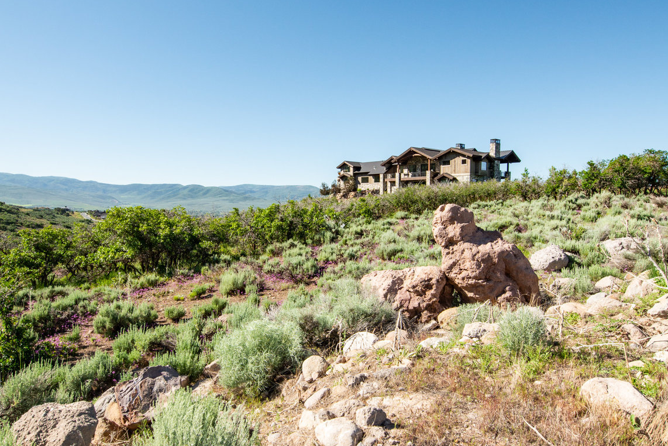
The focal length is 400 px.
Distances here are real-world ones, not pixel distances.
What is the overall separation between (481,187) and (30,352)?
74.6 ft

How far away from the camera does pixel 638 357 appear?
13.9 feet

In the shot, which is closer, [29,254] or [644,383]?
[644,383]

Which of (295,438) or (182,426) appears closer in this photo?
(182,426)

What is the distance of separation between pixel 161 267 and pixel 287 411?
11.0 metres

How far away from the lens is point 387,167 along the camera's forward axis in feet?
169

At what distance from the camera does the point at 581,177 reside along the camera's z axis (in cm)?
2324

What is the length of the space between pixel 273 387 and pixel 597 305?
481cm

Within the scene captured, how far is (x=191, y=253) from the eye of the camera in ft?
46.7

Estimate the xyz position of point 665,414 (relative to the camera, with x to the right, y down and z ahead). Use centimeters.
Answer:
(248, 144, 302)

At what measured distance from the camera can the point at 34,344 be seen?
21.9 ft

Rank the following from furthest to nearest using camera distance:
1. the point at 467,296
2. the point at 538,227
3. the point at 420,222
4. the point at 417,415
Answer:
1. the point at 420,222
2. the point at 538,227
3. the point at 467,296
4. the point at 417,415

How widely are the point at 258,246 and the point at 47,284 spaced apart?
23.4 ft

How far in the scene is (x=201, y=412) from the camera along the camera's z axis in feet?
9.96

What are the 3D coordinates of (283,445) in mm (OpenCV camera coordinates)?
(-471, 2046, 3620)

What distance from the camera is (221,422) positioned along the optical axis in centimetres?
303

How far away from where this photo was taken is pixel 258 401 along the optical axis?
4.81 meters

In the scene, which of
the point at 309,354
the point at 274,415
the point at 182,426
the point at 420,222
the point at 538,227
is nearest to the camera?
the point at 182,426

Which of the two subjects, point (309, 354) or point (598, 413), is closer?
point (598, 413)

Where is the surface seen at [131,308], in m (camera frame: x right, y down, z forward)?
(-4.39, 1.87, 8.55)

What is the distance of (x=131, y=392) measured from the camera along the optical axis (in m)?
4.57

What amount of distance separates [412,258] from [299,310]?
5575 mm

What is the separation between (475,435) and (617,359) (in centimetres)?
214
